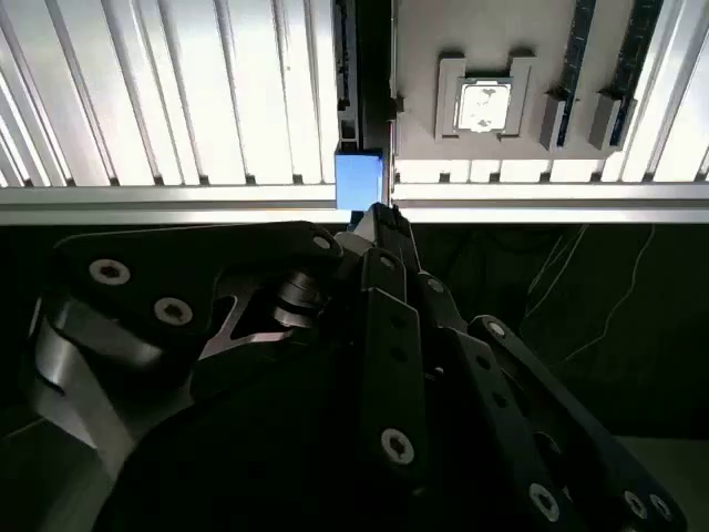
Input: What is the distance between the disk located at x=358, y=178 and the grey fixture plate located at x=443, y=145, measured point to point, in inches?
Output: That's roughly 6.4 in.
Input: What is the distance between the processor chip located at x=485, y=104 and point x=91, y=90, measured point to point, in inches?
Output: That's roughly 11.5 in.
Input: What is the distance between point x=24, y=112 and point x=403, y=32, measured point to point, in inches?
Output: That's roughly 11.8 in.
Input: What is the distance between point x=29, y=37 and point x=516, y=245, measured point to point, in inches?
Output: That's roughly 49.5 in.
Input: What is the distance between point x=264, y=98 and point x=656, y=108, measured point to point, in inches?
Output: That's roughly 11.3 in.
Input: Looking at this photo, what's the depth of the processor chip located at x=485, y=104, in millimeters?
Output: It's about 301 mm away.
